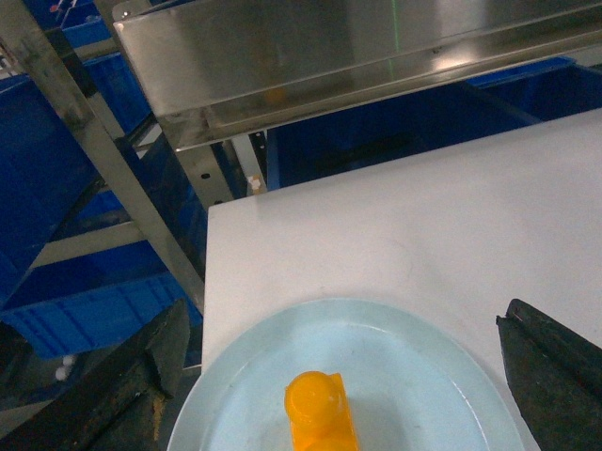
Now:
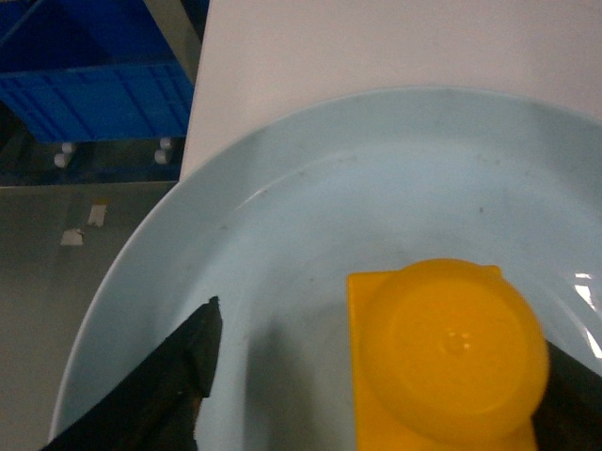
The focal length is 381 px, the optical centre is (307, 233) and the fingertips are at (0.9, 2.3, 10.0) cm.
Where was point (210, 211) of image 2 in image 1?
[223, 376]
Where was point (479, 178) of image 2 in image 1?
[350, 335]
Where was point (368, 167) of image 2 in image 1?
[297, 340]
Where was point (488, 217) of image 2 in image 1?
[357, 354]
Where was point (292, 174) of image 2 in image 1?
[261, 351]
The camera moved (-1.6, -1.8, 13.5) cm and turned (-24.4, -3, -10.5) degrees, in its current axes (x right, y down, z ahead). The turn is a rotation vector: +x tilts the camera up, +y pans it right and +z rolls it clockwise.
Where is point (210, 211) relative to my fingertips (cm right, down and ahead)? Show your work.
Same point in image 1: (223, 376)
Lens distortion: small, but the point shifts too little to triangulate reliably
Depth by eye: about 11.8 cm
Right of the camera = (x - centre x) * depth / focal length = (210 - 307) * 11.8 / 381 = -3.0 cm
Down from the camera = (y - centre y) * depth / focal length = (211 - 233) * 11.8 / 381 = -0.7 cm
Offset = (right, down, depth) - fingertips = (-3.0, -0.7, 11.8) - (0.9, 2.3, 10.0) = (-3.9, -3.0, 1.8) cm
Would the fingertips close on that exact spot? no
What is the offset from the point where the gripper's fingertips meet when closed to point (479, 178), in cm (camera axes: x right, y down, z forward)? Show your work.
Same point in image 1: (350, 335)
Lens distortion: small
Corrected for the turn = (350, 335) rotated by (24.4, 3, 10.5) degrees = (365, 179)
Disparity in x = 365 - 479 = -114 px
Pixels from centre = 365 - 307 = 58 px
Depth = (focal length * move right - pixels from centre * move ahead) / disparity = (381 * (-1.6) - 58 * 13.5) / (-114) = (-609.6 - 783) / (-114) = -1392.6 / (-114) = 12.2 cm
Right of the camera = (x - centre x) * depth / focal length = (479 - 307) * 12.2 / 381 = 5.5 cm
Down from the camera = (y - centre y) * depth / focal length = (178 - 233) * 12.2 / 381 = -1.8 cm
Offset = (right, down, depth) - fingertips = (5.5, -1.8, 12.2) - (0.9, 2.3, 10.0) = (4.6, -4.1, 2.2) cm
Would the fingertips close on that exact spot? no
